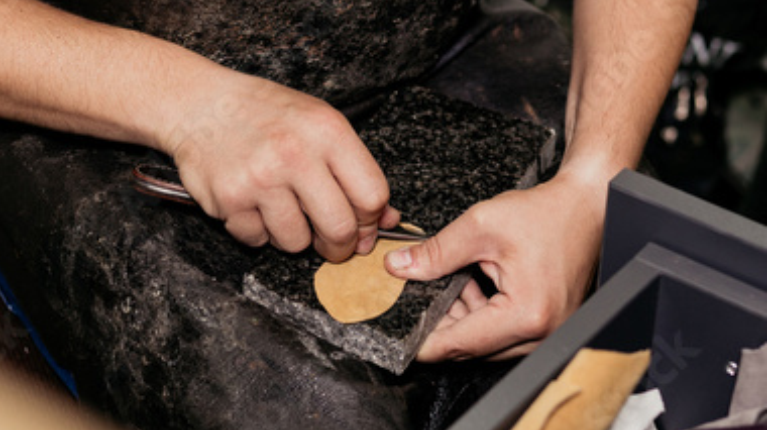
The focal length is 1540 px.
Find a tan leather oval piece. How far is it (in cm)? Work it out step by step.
Location: (358, 285)
Edges: (321, 305), (398, 247)
Size in pixels = sqrt((398 - 321)**2 + (305 - 247)**2) = 96 px
Physical size ~ 6.4 cm
Depth = focal length * physical size / size in pixels = 1540 * 6.4 / 96 = 102.7 cm
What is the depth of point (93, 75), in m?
1.05
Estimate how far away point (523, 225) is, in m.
1.03
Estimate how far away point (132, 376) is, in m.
1.06
